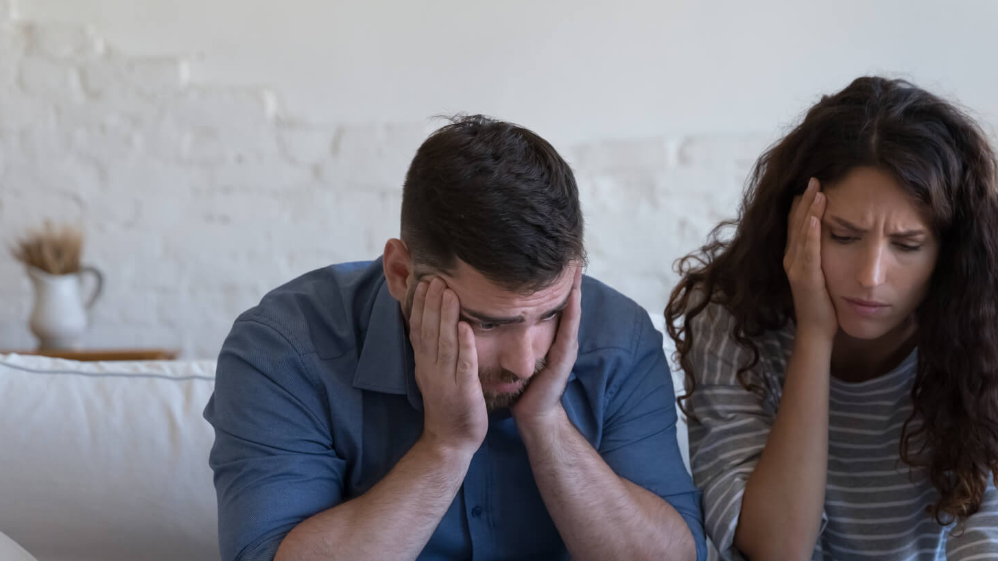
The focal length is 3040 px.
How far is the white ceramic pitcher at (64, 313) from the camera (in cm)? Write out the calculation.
Opposite edges: (66, 273), (65, 349)
Physical size ~ 13.8 cm
Size in the image = sqrt((66 - 65)**2 + (349 - 273)**2) = 76 px
Depth = focal length * physical size / size in the image = 3040 * 13.8 / 76 = 552.0 cm
